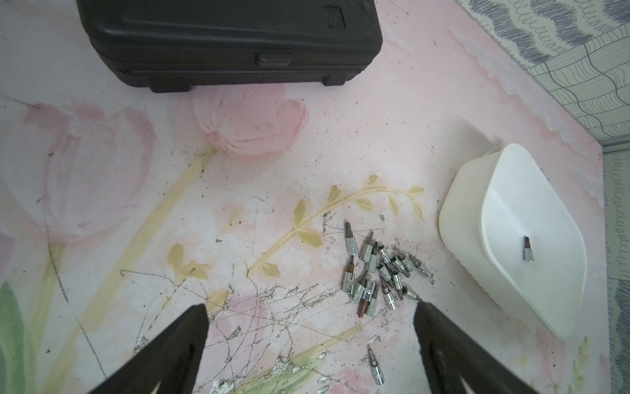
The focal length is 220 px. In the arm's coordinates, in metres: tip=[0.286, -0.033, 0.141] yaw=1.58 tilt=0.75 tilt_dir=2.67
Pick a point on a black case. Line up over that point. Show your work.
Black case: pixel (169, 45)
Spot straight below the gripper: (259, 273)
Gap right in the image ≈ -0.075 m
Gap up in the image ≈ 0.146 m
Image right, in the arm's axes = (cos(yaw), sin(yaw)) = (cos(1.58), sin(1.58)) = (-0.009, 1.000)
Image up, in the arm's axes = (-sin(yaw), cos(yaw)) = (-1.000, -0.009)
Move = gap right * image right + gap up * image up = -0.075 * (-0.009, 1.000) + 0.146 * (-1.000, -0.009) = (-0.145, -0.076) m
New position = tip + move = (0.286, -0.033) + (-0.145, -0.076) = (0.141, -0.109) m
Distance to move = sqrt((-0.145)^2 + (-0.076)^2) = 0.164 m
Lined up before the move (within 0.02 m)? 0.164 >= 0.02, so no
